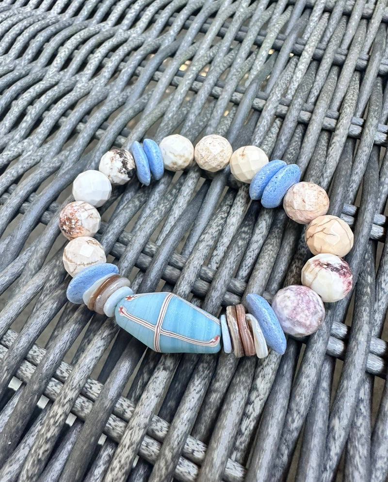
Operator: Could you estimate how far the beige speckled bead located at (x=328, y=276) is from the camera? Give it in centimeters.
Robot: 12.6 centimeters or so.
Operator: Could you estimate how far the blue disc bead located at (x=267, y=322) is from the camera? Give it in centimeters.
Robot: 12.1 centimeters or so.
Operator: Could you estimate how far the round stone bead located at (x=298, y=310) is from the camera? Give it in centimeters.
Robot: 12.1 centimeters or so.
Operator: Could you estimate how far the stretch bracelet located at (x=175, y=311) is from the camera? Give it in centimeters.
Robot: 12.3 centimeters or so.
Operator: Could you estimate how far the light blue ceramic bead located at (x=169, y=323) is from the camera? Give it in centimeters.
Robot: 12.2 centimeters or so.
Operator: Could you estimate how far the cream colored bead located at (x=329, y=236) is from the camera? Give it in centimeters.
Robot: 13.0 centimeters or so.
